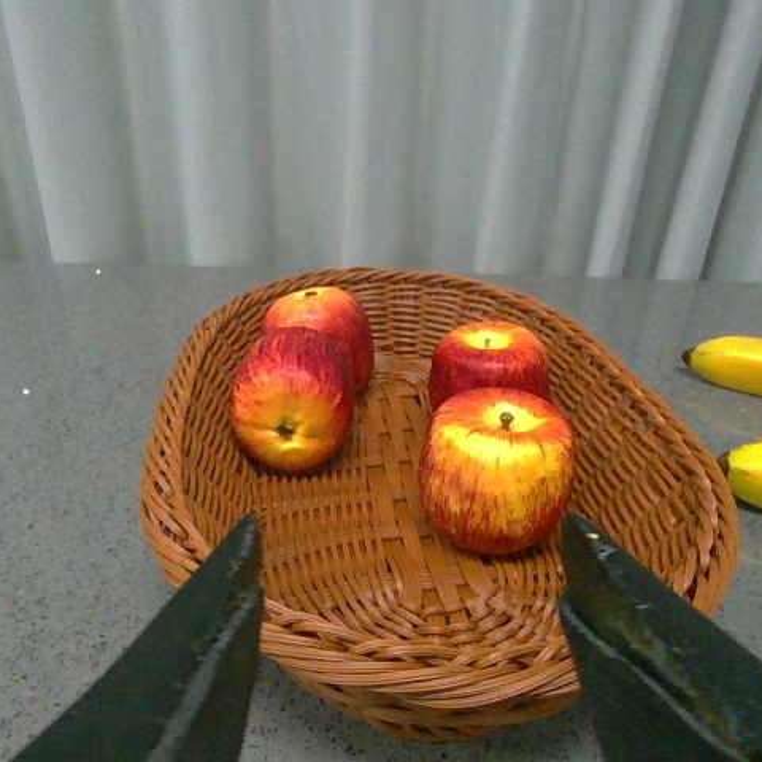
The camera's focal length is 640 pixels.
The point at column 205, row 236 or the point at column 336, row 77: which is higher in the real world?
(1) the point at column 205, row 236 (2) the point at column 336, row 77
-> (2) the point at column 336, row 77
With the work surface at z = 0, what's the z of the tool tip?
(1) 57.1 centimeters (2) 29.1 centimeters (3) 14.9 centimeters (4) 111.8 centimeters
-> (3) 14.9 centimeters
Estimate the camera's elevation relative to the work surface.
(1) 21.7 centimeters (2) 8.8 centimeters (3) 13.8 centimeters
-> (1) 21.7 centimeters
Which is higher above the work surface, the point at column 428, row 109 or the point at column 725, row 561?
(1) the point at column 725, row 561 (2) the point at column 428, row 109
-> (2) the point at column 428, row 109
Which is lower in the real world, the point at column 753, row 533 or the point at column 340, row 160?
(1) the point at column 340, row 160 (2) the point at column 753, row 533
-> (2) the point at column 753, row 533
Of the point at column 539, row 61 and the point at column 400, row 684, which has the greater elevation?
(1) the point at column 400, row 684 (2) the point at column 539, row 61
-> (2) the point at column 539, row 61
